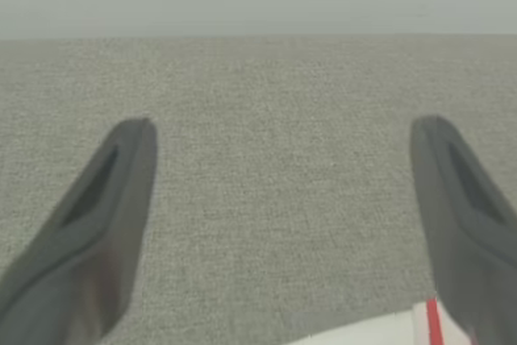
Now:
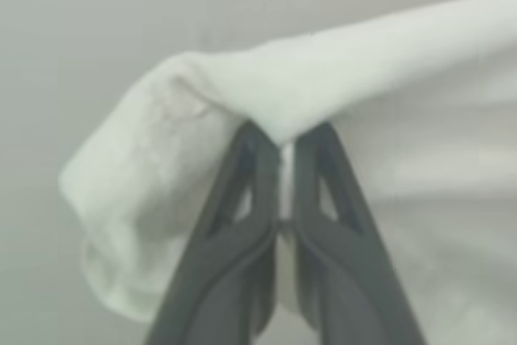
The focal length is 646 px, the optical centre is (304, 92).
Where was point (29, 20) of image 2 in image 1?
out of view
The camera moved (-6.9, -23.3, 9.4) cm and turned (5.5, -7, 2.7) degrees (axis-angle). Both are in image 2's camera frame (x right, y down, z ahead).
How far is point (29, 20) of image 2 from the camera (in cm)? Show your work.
Same point in image 1: out of view, so can't triangulate
Depth by eye ≈ 35.1 cm
